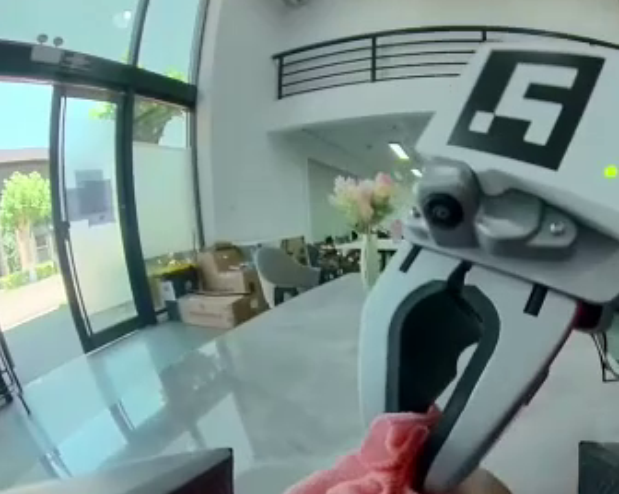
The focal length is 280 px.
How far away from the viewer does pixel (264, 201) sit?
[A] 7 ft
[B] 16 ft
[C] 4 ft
[B]

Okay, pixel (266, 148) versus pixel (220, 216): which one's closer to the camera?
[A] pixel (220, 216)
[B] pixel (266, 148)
[A]

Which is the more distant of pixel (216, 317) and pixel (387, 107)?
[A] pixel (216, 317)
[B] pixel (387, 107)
[B]

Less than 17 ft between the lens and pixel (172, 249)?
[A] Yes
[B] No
[A]

